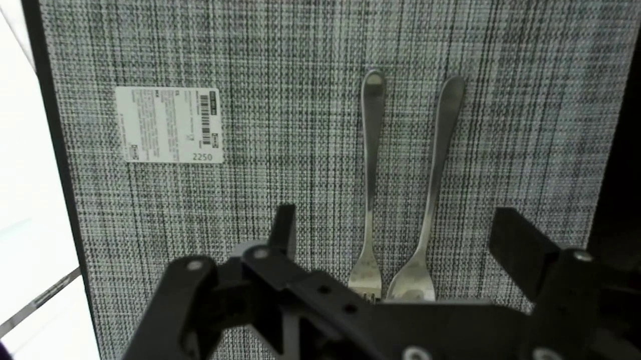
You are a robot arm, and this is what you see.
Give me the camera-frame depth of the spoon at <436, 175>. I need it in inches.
8.8 inches.
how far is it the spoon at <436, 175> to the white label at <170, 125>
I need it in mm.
163 millimeters.
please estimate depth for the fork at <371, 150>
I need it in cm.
22.0 centimeters.
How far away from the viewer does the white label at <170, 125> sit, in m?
0.219 meters.
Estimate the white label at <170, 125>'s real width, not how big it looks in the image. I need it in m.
0.061 meters.
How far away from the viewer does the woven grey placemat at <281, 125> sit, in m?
0.219 meters.
